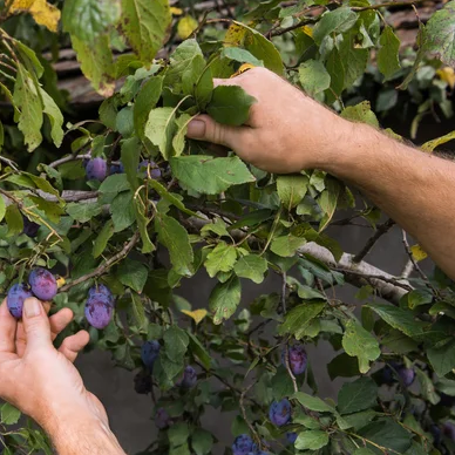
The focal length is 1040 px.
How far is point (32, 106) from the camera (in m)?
0.946
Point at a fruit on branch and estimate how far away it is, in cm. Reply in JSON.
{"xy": [99, 306], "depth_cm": 118.5}
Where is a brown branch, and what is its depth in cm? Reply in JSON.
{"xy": [103, 264], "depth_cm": 113.9}
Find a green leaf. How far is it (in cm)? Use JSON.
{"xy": [210, 172], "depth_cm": 97.7}
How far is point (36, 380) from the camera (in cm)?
113.2
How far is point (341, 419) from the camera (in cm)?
116.0
